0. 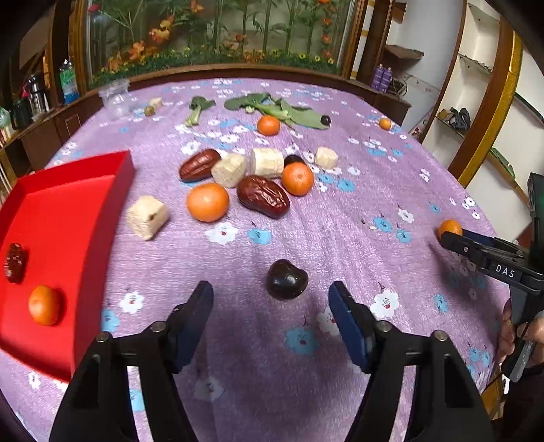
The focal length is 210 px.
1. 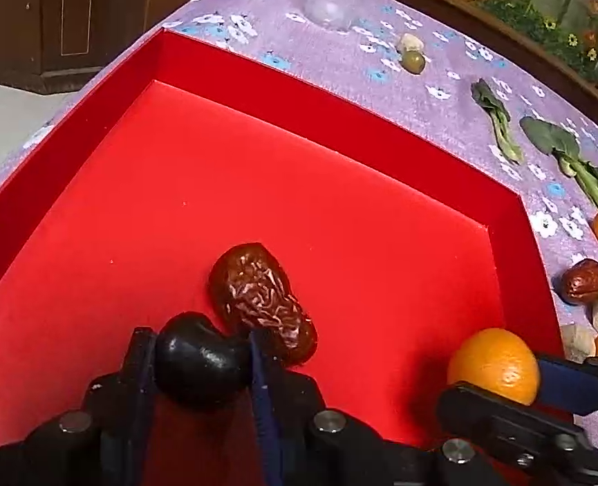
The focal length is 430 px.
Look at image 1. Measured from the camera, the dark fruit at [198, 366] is 10.7 cm away.
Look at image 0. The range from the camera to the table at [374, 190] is 24.3 cm.
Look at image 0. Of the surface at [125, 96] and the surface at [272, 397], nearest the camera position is the surface at [272, 397].
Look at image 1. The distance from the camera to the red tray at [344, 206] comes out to 21.3 cm.
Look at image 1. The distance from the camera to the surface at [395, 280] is 19.6 cm.
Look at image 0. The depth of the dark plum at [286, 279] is 13.1 cm.
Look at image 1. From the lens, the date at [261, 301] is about 13.1 cm away.
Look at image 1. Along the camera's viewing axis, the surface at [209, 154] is 19.5 cm out.
